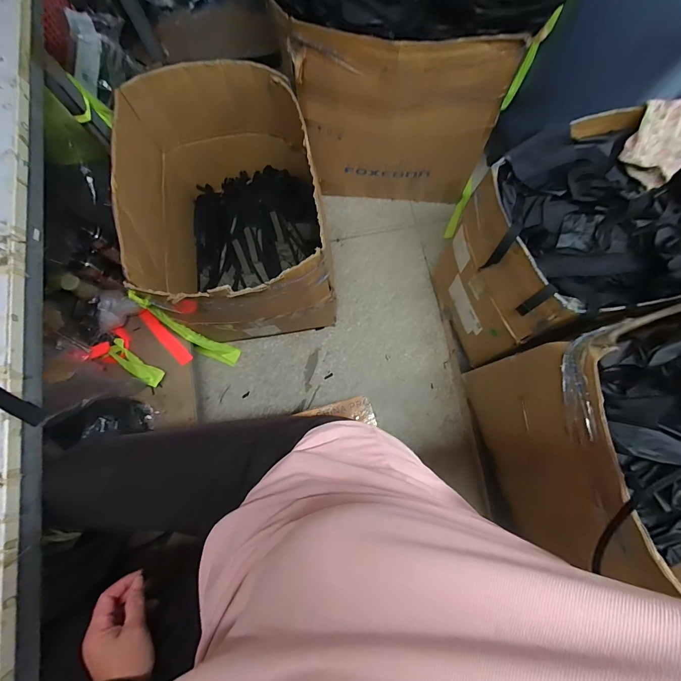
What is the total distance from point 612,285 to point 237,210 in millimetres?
1059

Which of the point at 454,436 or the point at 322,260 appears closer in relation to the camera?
the point at 322,260

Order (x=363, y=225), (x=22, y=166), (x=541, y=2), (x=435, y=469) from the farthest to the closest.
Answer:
(x=363, y=225) > (x=435, y=469) > (x=541, y=2) > (x=22, y=166)

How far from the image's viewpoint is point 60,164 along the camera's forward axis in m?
0.80

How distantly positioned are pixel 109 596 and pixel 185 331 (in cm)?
69.7

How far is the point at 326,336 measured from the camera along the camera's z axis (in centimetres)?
118.9

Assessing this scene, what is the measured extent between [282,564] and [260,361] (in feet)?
3.29

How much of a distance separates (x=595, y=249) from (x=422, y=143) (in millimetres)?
598

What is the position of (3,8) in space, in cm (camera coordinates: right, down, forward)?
(-57.2, -56.4, 57.6)

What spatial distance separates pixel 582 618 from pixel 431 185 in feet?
4.16

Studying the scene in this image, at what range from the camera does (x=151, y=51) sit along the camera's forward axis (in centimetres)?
117.5

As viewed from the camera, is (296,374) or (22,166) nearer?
(22,166)

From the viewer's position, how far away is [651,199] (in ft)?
2.28

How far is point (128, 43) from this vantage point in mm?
1128

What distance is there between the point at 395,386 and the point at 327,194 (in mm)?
760

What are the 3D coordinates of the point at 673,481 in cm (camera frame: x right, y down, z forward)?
(73.1, 30.9, 74.5)

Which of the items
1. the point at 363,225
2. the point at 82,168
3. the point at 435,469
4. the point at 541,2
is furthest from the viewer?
the point at 363,225

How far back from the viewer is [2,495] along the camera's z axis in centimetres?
39.2

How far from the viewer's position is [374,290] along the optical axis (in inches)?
48.26

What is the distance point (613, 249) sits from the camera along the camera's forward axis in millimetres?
706

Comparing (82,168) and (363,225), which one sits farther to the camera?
(363,225)

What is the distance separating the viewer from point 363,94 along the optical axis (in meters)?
0.88

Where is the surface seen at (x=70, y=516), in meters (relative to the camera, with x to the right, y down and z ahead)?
(-0.376, 0.245, 0.473)
